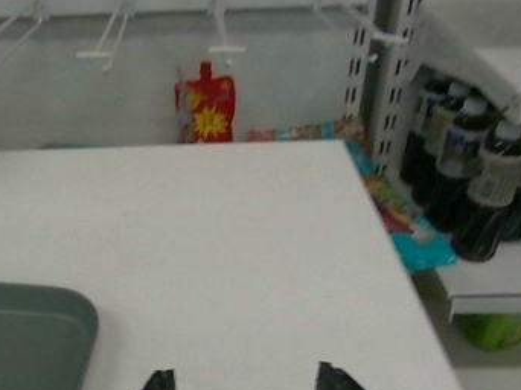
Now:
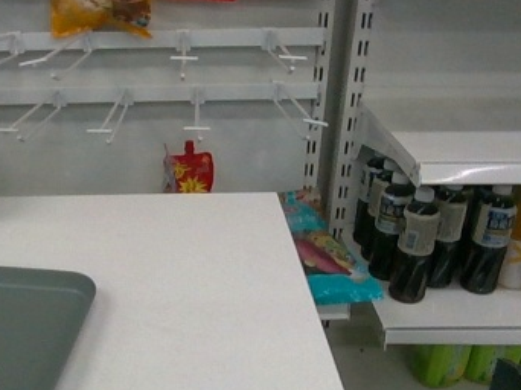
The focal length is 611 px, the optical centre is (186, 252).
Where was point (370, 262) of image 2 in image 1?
[427, 210]
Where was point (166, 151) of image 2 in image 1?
[179, 77]
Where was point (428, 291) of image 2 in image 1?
[500, 247]
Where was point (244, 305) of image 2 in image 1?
[325, 335]
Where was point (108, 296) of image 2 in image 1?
[118, 320]
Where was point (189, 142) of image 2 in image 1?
[206, 64]
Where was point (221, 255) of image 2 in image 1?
[278, 244]
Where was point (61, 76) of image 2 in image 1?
out of view
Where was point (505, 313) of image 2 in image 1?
out of view
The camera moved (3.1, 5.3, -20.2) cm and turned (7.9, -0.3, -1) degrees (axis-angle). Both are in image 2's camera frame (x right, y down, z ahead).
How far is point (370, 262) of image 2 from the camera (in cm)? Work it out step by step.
Same point in image 1: (427, 210)
Lens distortion: small
Without the rotation = (427, 210) rotated by (-7.9, 0.3, 1) degrees = (431, 299)
Shift in x = 431 - 370 = 61 px
Pixels from centre = 431 - 186 = 245 px
Depth = (focal length × move right - pixels from centre × move ahead) / shift = (611 × 3.1 - 245 × (-20.2)) / 61 = (1894.1 - (-4949)) / 61 = 6843.1 / 61 = 112.2 cm
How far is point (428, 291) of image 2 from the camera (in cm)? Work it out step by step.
Same point in image 1: (500, 247)
Lens distortion: small
Without the rotation = (500, 247) rotated by (-7.9, 0.3, 1) degrees = (506, 337)
Shift in x = 506 - 428 = 78 px
Pixels from centre = 506 - 186 = 320 px
Depth = (focal length × move right - pixels from centre × move ahead) / shift = (611 × 3.1 - 320 × (-20.2)) / 78 = (1894.1 - (-6464)) / 78 = 8358.1 / 78 = 107.2 cm
